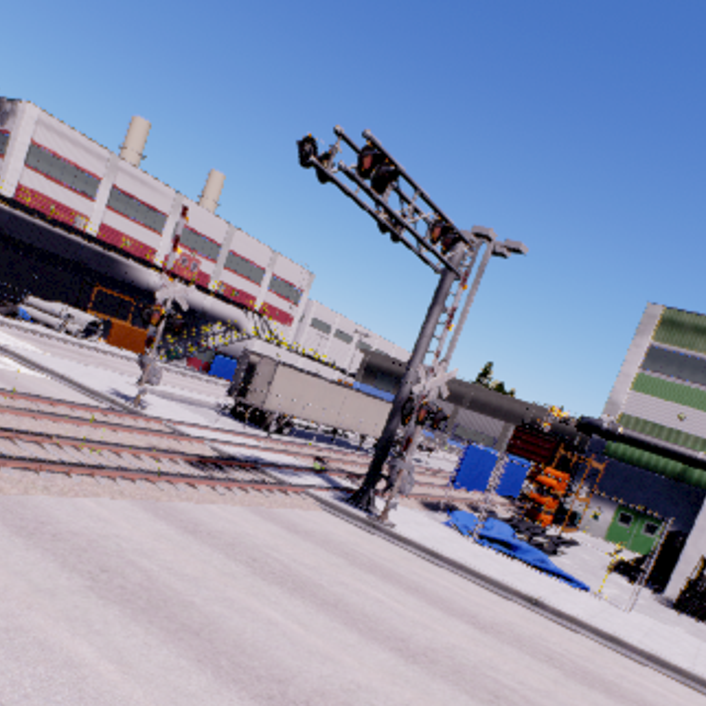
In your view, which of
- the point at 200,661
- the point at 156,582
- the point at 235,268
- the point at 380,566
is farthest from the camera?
the point at 235,268

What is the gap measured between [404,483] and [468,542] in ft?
13.0

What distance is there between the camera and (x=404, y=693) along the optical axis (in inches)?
359

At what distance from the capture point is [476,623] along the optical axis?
46.3ft

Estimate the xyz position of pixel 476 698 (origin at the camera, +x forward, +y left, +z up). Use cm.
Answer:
(994, -186, -520)

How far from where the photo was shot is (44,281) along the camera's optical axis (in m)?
57.7

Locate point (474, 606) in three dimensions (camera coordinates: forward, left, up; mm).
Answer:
(15554, -2777, -5873)

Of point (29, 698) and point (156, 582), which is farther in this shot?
point (156, 582)

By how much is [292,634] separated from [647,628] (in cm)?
1357

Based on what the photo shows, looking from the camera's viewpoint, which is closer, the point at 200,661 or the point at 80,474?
the point at 200,661

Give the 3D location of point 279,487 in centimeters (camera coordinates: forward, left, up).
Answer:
(2017, 219, -406)

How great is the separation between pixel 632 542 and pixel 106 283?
46.2 meters

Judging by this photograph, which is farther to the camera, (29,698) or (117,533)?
(117,533)

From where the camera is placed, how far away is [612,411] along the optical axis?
151 feet

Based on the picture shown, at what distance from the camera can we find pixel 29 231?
5565cm

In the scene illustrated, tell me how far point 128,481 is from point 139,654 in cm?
789

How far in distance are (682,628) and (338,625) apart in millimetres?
16348

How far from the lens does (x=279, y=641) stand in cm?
937

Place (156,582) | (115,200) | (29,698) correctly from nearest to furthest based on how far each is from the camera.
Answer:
(29,698), (156,582), (115,200)

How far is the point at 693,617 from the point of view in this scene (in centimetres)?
2553

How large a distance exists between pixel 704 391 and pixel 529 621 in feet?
109

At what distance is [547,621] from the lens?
1667cm

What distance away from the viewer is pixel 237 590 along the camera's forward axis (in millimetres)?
10819
